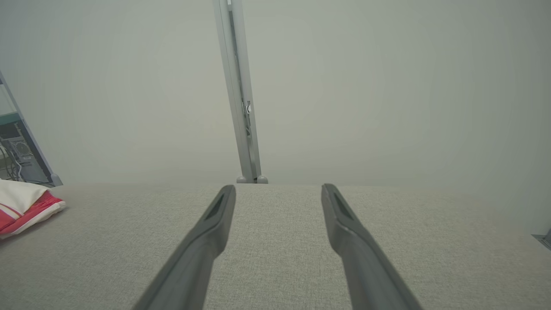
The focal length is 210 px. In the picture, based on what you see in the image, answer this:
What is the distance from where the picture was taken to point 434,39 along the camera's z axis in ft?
1.605

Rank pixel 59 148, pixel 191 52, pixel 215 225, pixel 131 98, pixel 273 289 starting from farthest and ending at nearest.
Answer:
pixel 59 148, pixel 131 98, pixel 191 52, pixel 273 289, pixel 215 225

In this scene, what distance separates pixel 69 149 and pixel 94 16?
1.847 ft

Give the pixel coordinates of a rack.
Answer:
[17, 151]

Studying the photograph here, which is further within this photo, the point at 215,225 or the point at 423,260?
the point at 423,260

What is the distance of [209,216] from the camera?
8.3 cm

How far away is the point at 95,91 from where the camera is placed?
28.36 inches

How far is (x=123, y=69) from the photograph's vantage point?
2.195 ft

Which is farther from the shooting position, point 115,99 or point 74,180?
point 74,180

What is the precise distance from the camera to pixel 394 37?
50.8 centimetres

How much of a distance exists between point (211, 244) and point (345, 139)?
1.990 feet

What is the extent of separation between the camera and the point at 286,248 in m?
0.261

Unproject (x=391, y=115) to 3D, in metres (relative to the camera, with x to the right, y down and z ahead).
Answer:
(0.320, -0.104, 0.578)

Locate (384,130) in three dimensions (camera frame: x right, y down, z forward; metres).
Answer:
(0.311, -0.064, 0.597)

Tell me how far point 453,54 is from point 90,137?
1.208 meters

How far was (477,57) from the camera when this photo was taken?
1.577 ft

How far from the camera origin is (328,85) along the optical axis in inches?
22.99

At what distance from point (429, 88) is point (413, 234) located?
0.431m
